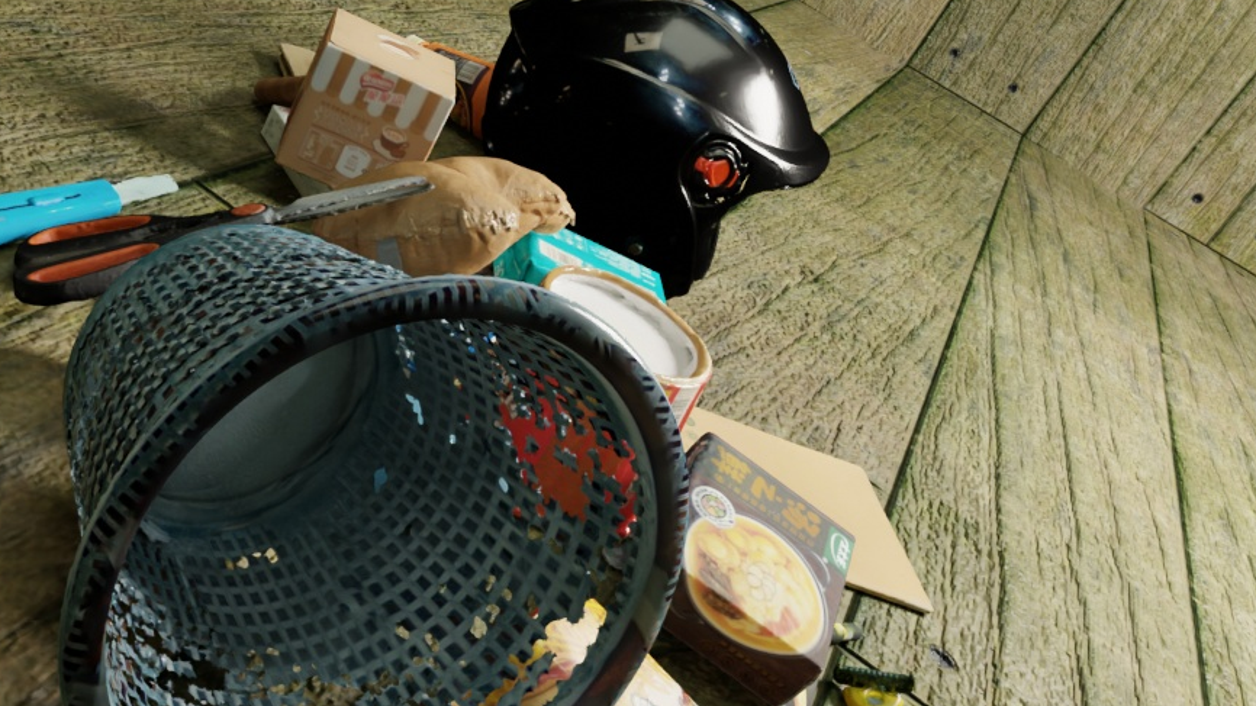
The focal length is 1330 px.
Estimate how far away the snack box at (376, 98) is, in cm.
91.1
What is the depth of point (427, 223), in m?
0.800
